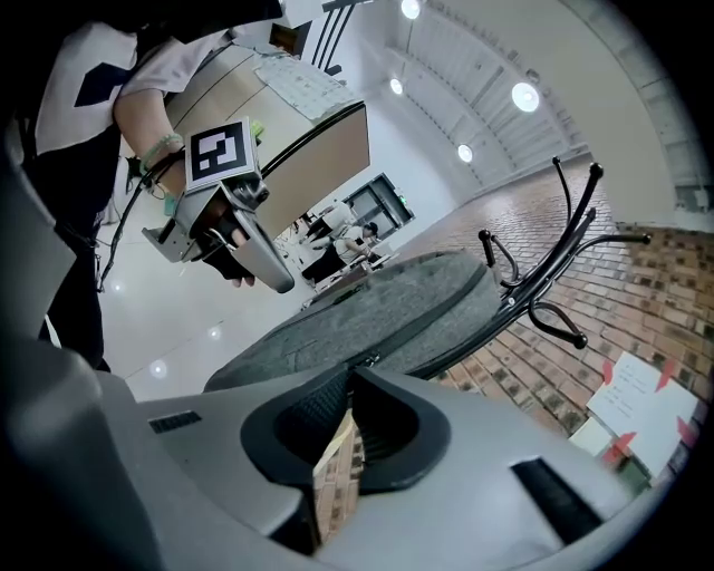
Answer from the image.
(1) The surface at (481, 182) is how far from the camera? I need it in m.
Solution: 3.54 metres
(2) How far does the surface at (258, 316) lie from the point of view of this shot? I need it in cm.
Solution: 146 centimetres
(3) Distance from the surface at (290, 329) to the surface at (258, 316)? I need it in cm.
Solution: 154 centimetres
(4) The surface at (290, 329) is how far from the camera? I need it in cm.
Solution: 20 centimetres
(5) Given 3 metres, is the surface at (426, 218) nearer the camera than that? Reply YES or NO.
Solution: NO
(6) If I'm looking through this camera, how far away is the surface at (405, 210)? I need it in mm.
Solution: 4225 millimetres
